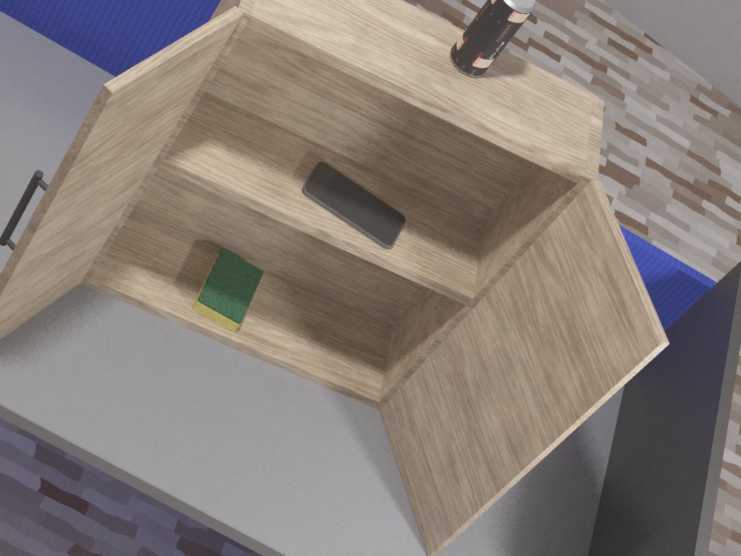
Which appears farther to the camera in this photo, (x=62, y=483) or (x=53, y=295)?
(x=62, y=483)

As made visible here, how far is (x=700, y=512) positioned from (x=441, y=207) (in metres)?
0.562

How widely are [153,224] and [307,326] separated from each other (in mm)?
280

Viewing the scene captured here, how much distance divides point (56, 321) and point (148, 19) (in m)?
0.546

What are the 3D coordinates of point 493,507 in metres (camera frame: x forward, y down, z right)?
(2.682, 0.349, 0.187)

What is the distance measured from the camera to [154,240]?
264.5 cm

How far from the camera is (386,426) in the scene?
8.750 ft

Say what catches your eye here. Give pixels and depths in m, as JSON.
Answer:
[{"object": "sponge", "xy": [228, 289], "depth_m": 2.621}, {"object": "can", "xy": [489, 34], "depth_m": 2.193}]

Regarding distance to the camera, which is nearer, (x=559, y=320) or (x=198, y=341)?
(x=559, y=320)

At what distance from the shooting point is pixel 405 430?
103.19 inches

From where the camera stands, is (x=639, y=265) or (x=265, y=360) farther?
(x=639, y=265)

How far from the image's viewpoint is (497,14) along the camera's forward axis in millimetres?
2171

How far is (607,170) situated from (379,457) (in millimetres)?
2203

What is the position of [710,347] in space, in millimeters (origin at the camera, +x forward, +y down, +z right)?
(2693, 106, 521)

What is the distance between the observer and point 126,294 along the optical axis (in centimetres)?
256.6

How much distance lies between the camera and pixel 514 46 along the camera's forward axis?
4788 mm

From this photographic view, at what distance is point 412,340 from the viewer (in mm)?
2643

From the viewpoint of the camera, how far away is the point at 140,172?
91.77 inches
